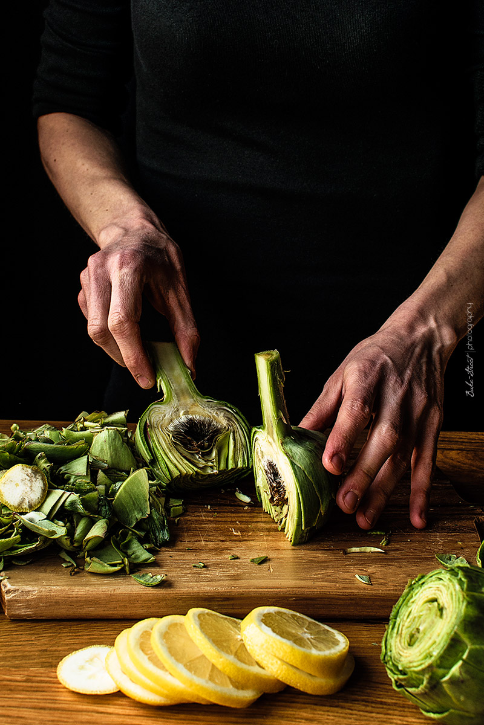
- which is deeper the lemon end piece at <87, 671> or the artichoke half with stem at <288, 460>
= artichoke half with stem
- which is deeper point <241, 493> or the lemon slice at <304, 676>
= point <241, 493>
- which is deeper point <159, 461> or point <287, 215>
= point <287, 215>
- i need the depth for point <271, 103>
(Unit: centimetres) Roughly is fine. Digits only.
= 95
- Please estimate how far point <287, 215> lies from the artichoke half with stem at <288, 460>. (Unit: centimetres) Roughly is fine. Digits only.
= 29
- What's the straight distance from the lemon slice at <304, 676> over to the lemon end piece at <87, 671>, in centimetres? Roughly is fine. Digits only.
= 13
